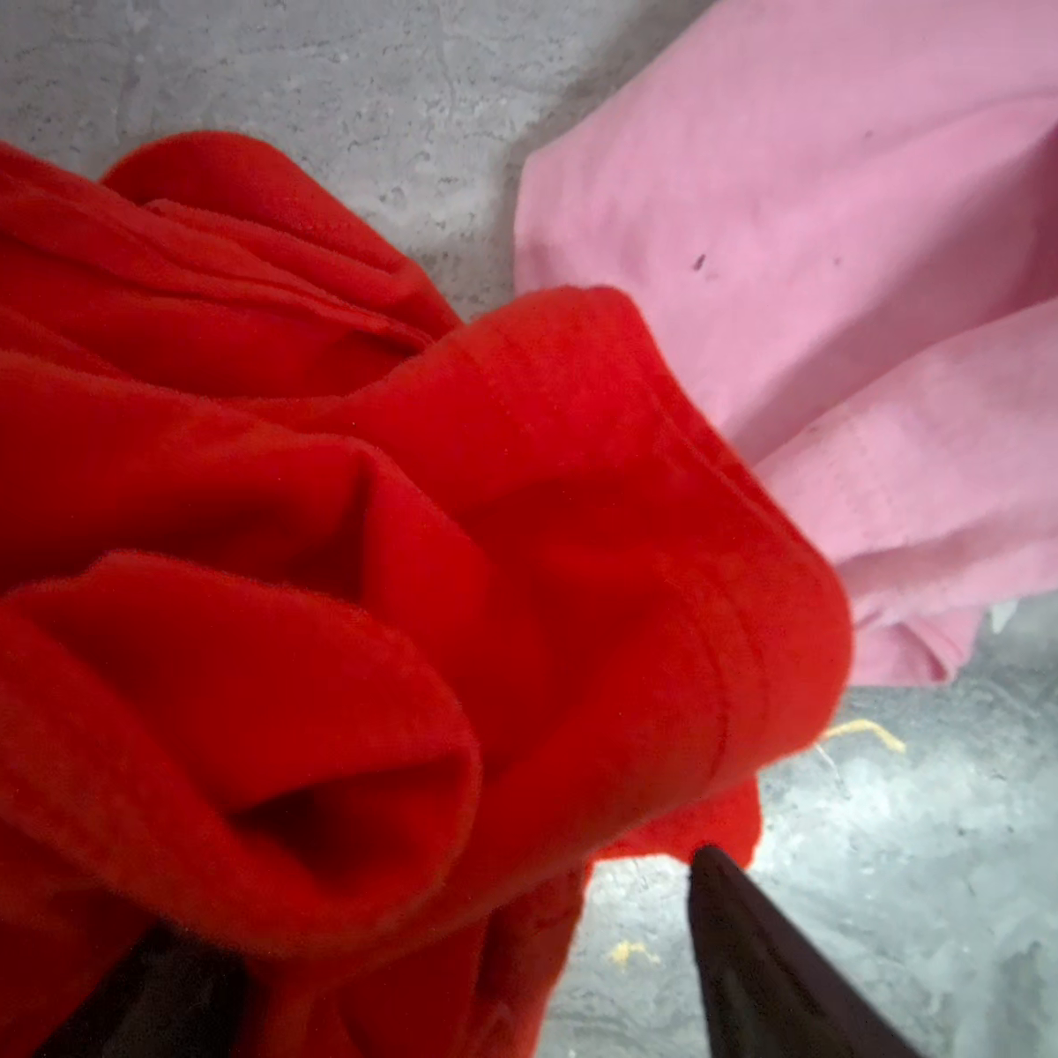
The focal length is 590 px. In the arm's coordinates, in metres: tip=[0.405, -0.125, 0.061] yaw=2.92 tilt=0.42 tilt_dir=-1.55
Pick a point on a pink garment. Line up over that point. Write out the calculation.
Pink garment: pixel (956, 229)
Spot straight below the gripper: (484, 754)
Offset right in the image ≈ 0.088 m
Offset up in the image ≈ 0.102 m
Image right, in the arm's axes = (cos(yaw), sin(yaw)) = (cos(2.92), sin(2.92)) = (-0.976, 0.220)
Image up, in the arm's axes = (-sin(yaw), cos(yaw)) = (-0.220, -0.976)
Move = offset right × image right + offset up × image up = 0.088 × (-0.976, 0.220) + 0.102 × (-0.220, -0.976) = (-0.108, -0.080) m
New position = tip + move = (0.405, -0.125) + (-0.108, -0.080) = (0.297, -0.205) m
Distance to move = √((-0.108)² + (-0.080)²) = 0.134 m
Lined up before the move (within 0.02 m)? 0.134 ≥ 0.02, so no
